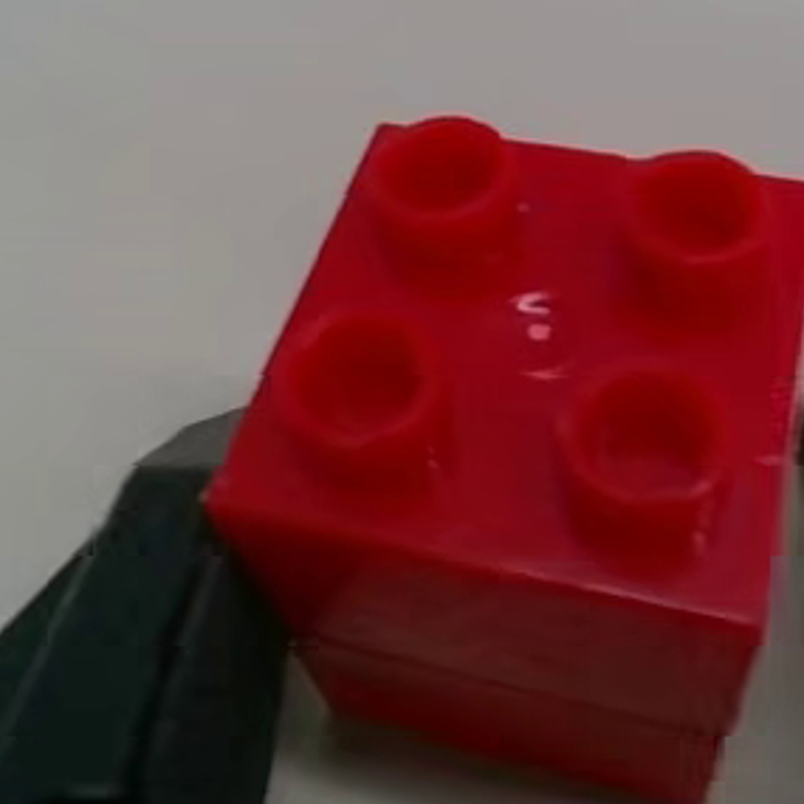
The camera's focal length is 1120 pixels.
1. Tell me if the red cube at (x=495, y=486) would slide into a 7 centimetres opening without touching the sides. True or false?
true
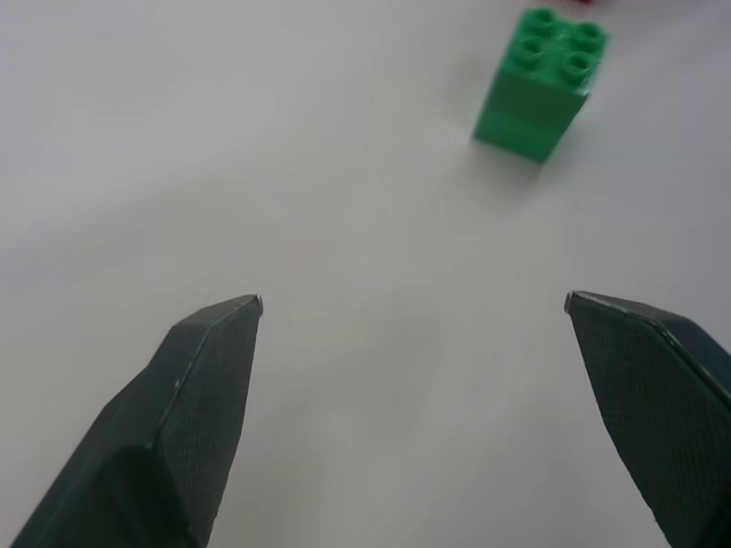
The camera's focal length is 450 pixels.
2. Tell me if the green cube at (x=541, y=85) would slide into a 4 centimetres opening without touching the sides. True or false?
true
